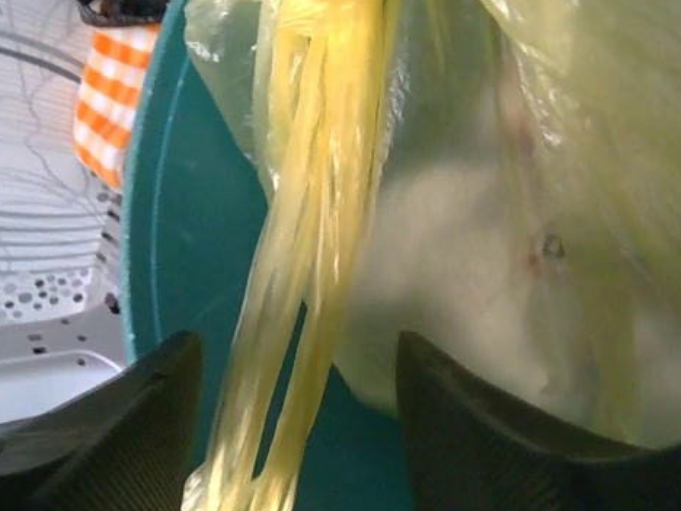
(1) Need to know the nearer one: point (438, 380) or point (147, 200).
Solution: point (438, 380)
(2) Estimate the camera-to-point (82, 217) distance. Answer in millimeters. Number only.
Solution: 701
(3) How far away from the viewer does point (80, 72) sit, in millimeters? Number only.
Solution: 635
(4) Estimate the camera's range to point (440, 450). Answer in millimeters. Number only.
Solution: 101
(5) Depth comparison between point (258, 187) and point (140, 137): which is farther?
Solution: point (258, 187)
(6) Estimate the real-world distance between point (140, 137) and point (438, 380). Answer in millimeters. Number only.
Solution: 125
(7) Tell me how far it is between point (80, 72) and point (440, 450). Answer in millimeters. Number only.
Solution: 669
